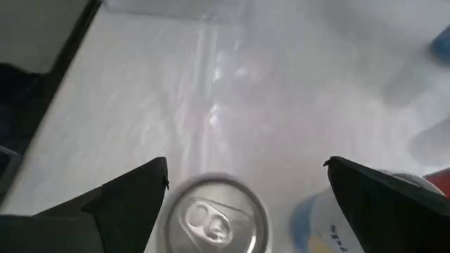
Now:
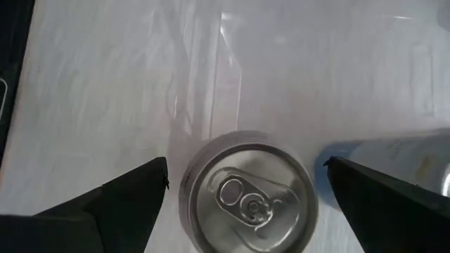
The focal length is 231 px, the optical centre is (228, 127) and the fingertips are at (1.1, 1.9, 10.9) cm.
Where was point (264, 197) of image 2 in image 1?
[226, 222]
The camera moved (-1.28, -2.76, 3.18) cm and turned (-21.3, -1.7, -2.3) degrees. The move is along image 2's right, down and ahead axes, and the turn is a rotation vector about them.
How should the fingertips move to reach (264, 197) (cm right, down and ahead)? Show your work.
Match in image 1: (226, 222)
Lens distortion: small
With the camera's turn undone = (226, 222) rotated by (21.3, 1.7, 2.3) degrees = (231, 131)
Shift in y = 131 − 197 = -66 px
Pixels from centre = 131 − 127 = 4 px
Depth = (focal length × move down − pixels from centre × move ahead) ÷ shift = (231 × (-2.76) − 4 × 3.18) ÷ (-66) = (-637.56 − 12.72) ÷ (-66) = -650.28 ÷ (-66) = 9.9 cm
Right of the camera = (x − centre x) × depth ÷ focal length = (264 − 228) × 9.9 ÷ 231 = 1.5 cm
Down from the camera = (y − centre y) × depth ÷ focal length = (197 − 127) × 9.9 ÷ 231 = 3.0 cm
From the fingertips = (right, down, depth) − fingertips = (1.5, 3.0, 9.9) − (1.1, 1.9, 10.9) = (0.4, 1.1, -1.0) cm
Would the fingertips close on that exact spot? yes
